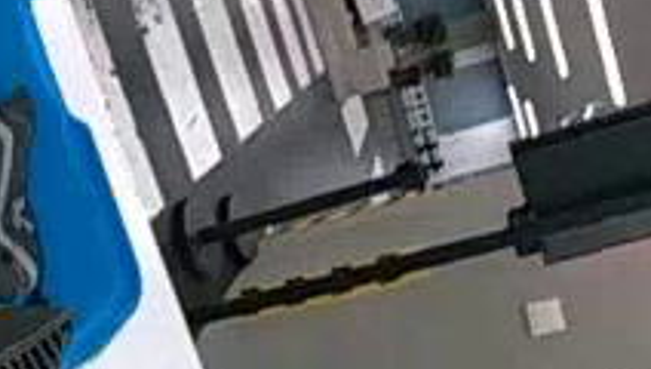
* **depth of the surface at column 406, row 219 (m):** 2.92
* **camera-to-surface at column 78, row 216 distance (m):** 0.39
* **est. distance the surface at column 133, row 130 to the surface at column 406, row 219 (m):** 1.25
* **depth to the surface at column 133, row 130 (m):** 2.28
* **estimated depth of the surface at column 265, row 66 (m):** 4.20
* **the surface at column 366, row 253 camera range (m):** 2.68
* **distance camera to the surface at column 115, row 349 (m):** 0.51
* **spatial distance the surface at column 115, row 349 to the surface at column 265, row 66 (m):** 3.80
